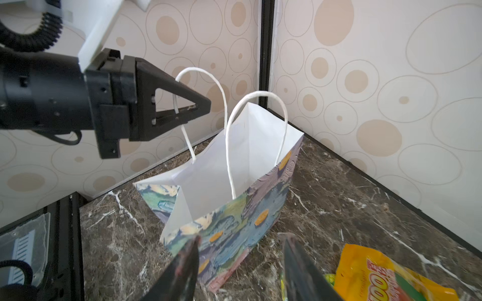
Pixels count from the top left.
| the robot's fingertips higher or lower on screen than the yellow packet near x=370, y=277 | higher |
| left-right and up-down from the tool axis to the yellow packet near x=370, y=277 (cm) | 22.9 to the right; 23.3 down |
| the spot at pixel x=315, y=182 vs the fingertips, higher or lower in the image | higher |
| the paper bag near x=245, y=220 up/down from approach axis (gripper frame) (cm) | 11.6 down |
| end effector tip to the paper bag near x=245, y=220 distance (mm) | 167 |
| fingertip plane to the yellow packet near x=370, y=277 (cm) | 10.4 |
